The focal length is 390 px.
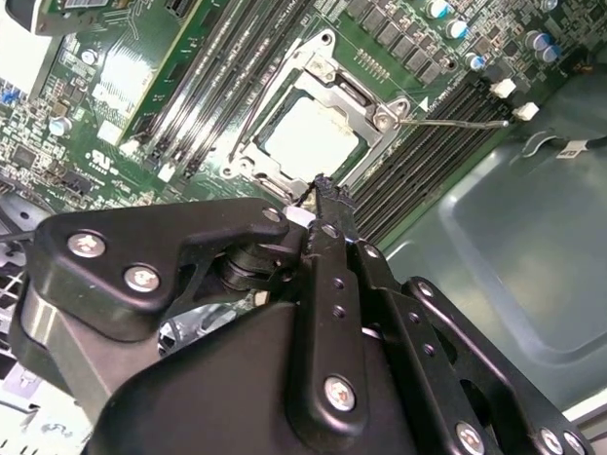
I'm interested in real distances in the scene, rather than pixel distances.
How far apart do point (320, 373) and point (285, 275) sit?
5.3cm

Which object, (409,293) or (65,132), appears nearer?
(409,293)

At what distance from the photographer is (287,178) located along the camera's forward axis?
0.23 m

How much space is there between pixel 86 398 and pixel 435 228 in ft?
0.71

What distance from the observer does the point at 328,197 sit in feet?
0.51

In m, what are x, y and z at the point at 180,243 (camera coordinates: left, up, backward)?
(0.026, -0.003, -0.082)

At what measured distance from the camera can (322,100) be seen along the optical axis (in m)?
0.21

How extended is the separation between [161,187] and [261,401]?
8.04 inches

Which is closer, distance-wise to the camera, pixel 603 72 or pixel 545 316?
pixel 545 316

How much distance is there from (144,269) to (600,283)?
16.3 centimetres

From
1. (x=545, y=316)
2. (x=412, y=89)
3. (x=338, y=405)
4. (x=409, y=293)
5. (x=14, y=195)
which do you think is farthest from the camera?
(x=14, y=195)

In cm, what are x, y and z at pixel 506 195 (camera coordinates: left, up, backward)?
(-11.2, 1.8, -21.4)

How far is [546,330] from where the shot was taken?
0.15 m

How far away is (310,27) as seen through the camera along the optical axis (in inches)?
7.69

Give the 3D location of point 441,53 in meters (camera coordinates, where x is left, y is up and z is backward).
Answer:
(-0.073, 0.092, -0.203)

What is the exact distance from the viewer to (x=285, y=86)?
209mm

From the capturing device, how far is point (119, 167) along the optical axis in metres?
0.23

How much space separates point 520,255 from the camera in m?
0.18

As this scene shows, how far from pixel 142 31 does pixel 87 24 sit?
3.1 centimetres

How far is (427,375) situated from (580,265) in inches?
4.85

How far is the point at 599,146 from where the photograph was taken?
7.13 inches

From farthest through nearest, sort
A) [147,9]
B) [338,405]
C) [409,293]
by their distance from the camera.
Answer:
[147,9] → [409,293] → [338,405]

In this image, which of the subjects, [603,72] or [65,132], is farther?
[65,132]
